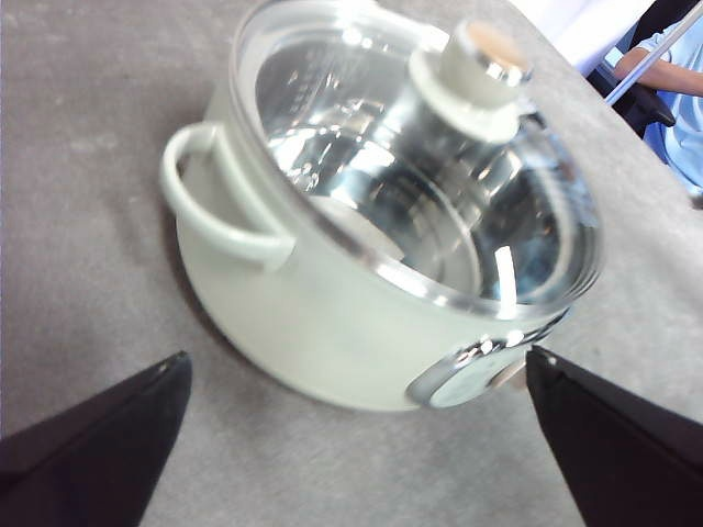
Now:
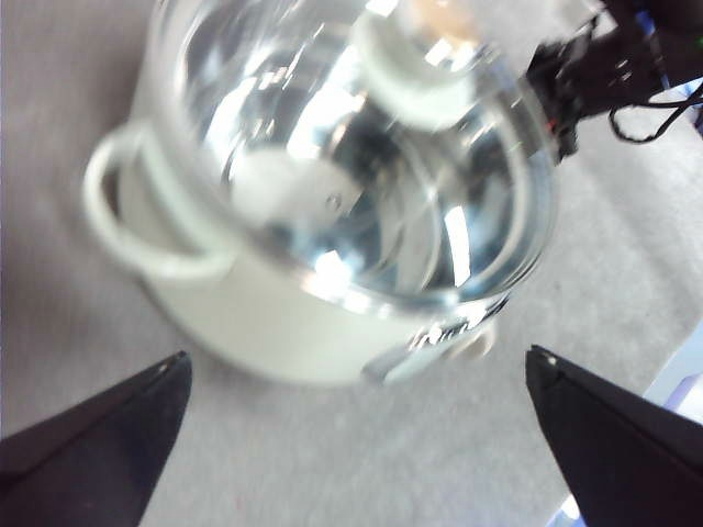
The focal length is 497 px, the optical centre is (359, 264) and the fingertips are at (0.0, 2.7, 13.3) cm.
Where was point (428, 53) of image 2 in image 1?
[488, 67]
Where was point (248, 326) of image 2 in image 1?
[297, 325]
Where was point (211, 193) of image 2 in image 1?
[281, 174]
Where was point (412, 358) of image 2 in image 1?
[460, 377]
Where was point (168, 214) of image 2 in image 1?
[236, 197]
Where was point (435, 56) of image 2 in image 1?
[494, 70]
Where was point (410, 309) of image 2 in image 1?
[464, 308]
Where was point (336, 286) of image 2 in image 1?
[392, 269]
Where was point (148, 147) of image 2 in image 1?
[222, 139]
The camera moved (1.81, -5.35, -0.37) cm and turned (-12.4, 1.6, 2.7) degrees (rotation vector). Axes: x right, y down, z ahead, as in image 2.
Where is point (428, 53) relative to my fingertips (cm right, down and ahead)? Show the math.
Match in image 1: (488, 67)
Lens distortion: small
Without the rotation = (488, 67) rotated by (12.4, -1.6, -2.7) degrees = (475, -76)
Disparity in y = -76 - 53 = -129 px
Pixels from centre = -76 - 264 = -340 px
Depth = (focal length · move down - pixels from centre · move ahead) / disparity = (497 · (-5.35) - (-340) · (-0.37)) / (-129) = (-2658.95 - 125.8) / (-129) = -2784.75 / (-129) = 21.6 cm
Right of the camera = (x - centre x) · depth / focal length = (428 - 359) · 21.6 / 497 = 3.0 cm
Down from the camera = (y - centre y) · depth / focal length = (53 - 264) · 21.6 / 497 = -9.2 cm
From the fingertips = (right, down, depth) - fingertips = (3.0, -9.2, 21.6) - (0.0, 2.7, 13.3) = (3.0, -11.9, 8.3) cm
Between the fingers? no
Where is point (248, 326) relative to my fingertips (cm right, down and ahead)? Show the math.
Match in image 1: (297, 325)
Lens distortion: small
Without the rotation = (297, 325) rotated by (12.4, -1.6, -2.7) degrees = (283, 220)
Disparity in y = 220 - 326 = -106 px
Pixels from centre = 220 - 264 = -44 px
Depth = (focal length · move down - pixels from centre · move ahead) / disparity = (497 · (-5.35) - (-44) · (-0.37)) / (-106) = (-2658.95 - 16.28) / (-106) = -2675.23 / (-106) = 25.2 cm
Right of the camera = (x - centre x) · depth / focal length = (248 - 359) · 25.2 / 497 = -5.6 cm
Down from the camera = (y - centre y) · depth / focal length = (326 - 264) · 25.2 / 497 = 3.1 cm
From the fingertips = (right, down, depth) - fingertips = (-5.6, 3.1, 25.2) - (0.0, 2.7, 13.3) = (-5.6, 0.4, 11.9) cm
Between the fingers? no
